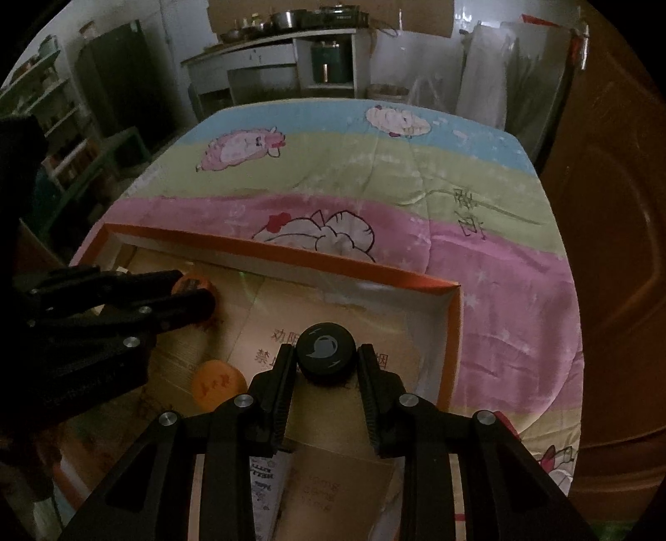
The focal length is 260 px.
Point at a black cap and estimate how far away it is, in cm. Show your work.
Pixel: (324, 348)
Endpoints: (319, 324), (334, 384)
Size in the image = √((334 - 319)² + (384 - 324)²) = 62 px
True size ≈ 3.1 cm
Distance from the camera = focal length × true size / size in the image = 260 × 3.1 / 62 = 13.0 cm
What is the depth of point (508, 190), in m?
0.198
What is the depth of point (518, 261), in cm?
15.5
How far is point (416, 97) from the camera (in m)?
0.797
